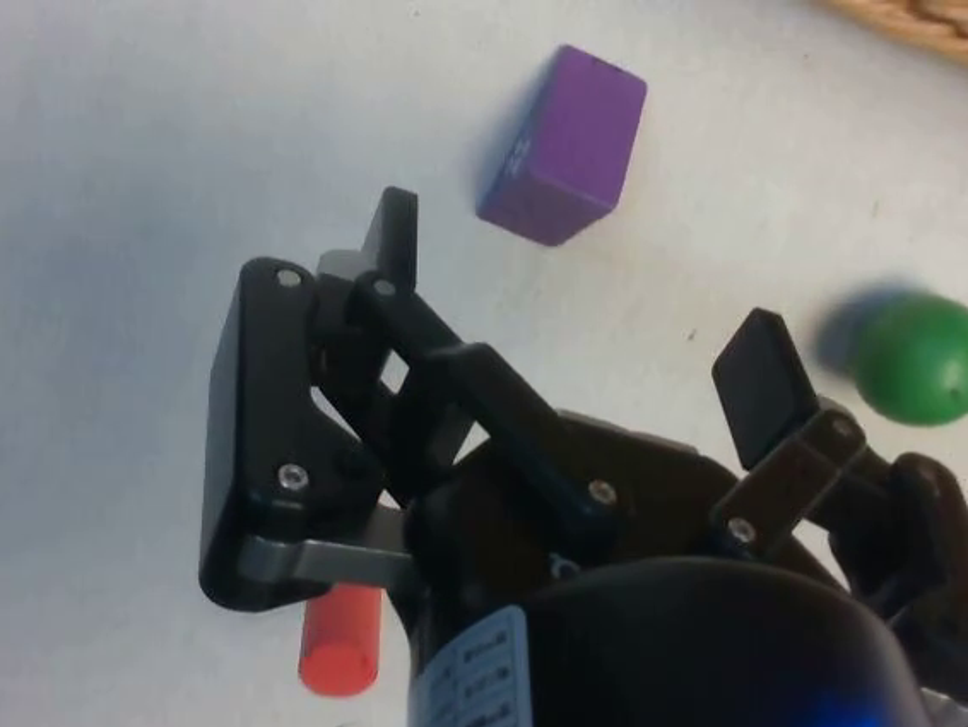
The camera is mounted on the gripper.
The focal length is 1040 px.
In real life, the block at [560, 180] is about 5 centimeters long.
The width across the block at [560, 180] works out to 3 centimeters.
